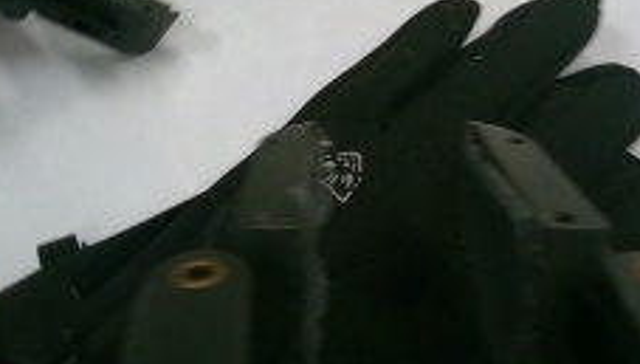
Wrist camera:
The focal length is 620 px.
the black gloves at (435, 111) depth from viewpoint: 0.187 m
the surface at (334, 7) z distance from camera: 0.223 m
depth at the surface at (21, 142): 0.207 m
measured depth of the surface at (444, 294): 0.163 m
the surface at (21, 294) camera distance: 0.172 m
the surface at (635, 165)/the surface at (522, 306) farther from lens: The surface at (635, 165)
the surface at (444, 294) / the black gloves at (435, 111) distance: 0.057 m
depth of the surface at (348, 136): 0.187 m
